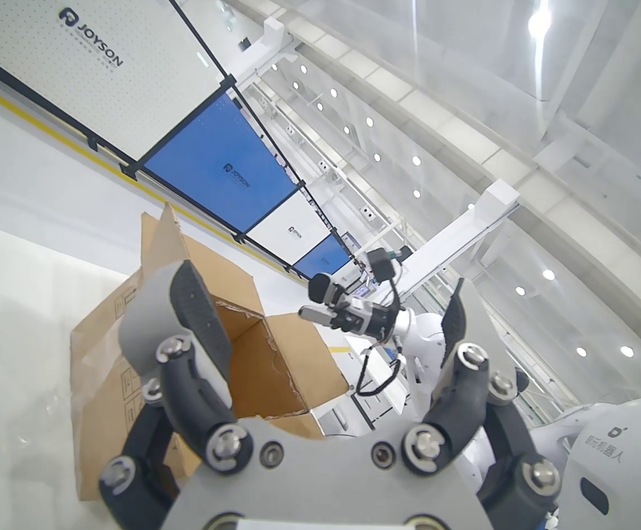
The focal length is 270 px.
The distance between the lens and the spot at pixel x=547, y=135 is 429.4 centimetres.
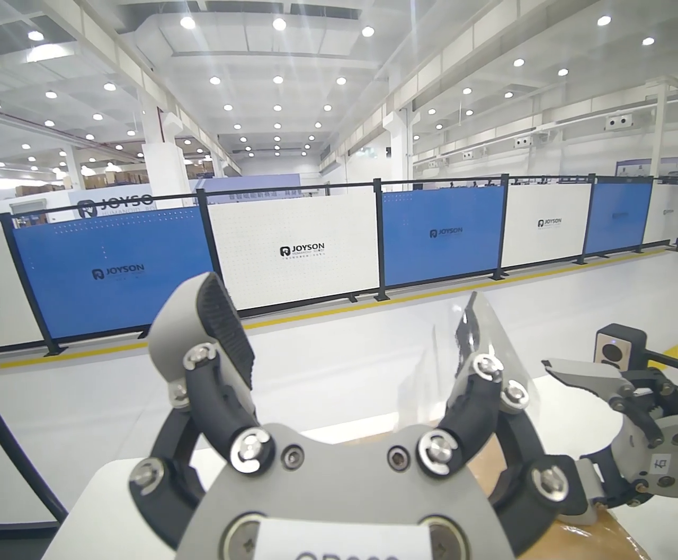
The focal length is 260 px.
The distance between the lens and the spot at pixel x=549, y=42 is 469.4 centimetres.
